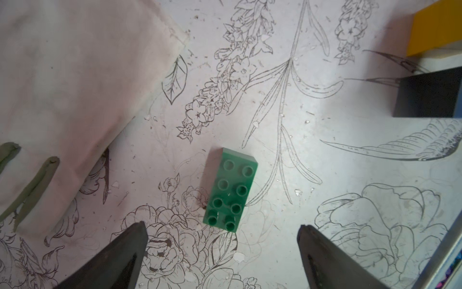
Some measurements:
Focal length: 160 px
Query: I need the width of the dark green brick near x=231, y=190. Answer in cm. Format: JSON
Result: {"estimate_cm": 3.1}
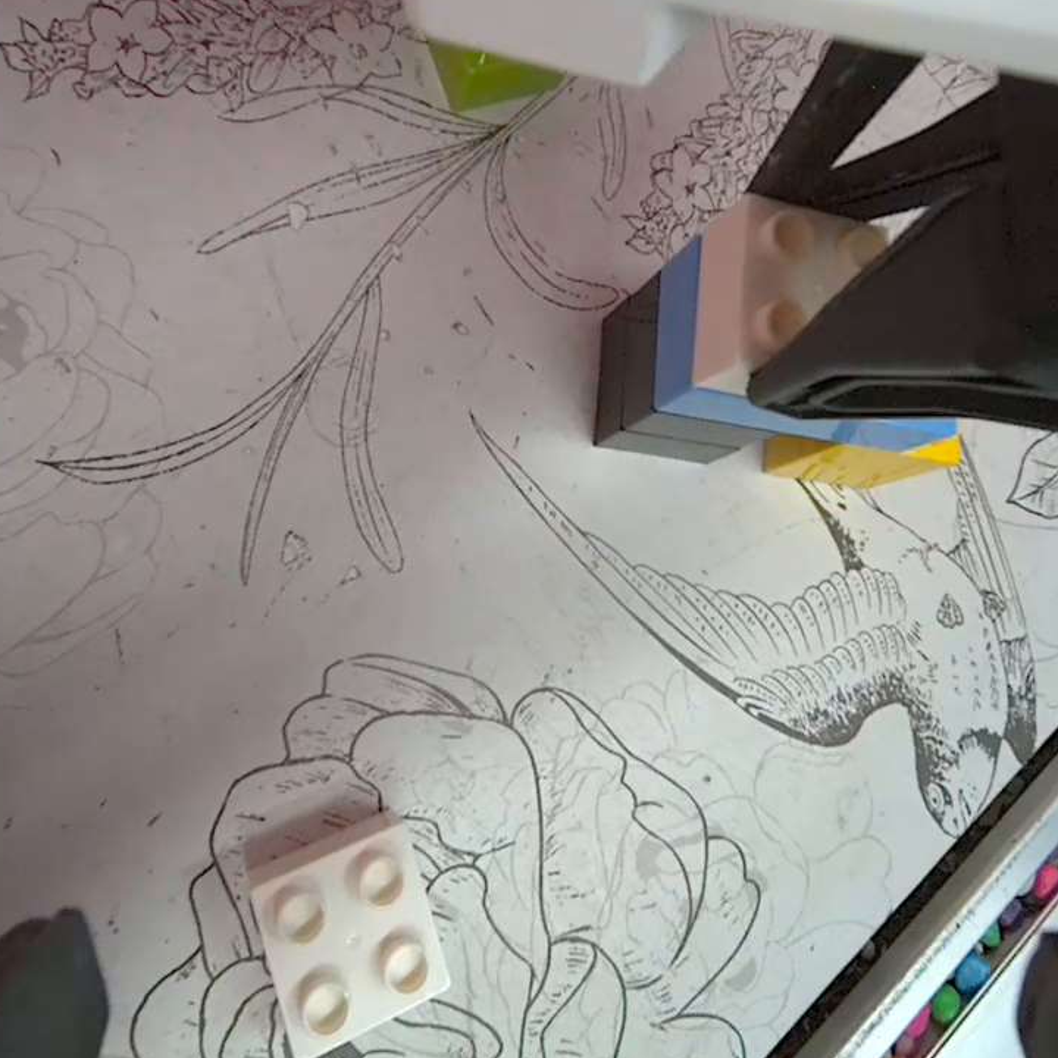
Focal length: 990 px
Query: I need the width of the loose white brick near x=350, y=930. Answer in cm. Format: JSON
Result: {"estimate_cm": 3.2}
